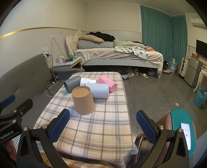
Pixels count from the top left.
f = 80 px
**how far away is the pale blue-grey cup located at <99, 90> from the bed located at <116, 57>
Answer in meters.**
1.323 m

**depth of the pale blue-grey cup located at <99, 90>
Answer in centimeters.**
34.0 cm

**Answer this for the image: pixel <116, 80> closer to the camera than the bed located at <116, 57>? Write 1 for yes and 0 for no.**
1

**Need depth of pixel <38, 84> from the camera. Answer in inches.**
28.6 in

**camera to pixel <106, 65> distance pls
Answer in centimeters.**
197.2 cm

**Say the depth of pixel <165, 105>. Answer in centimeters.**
89.6 cm

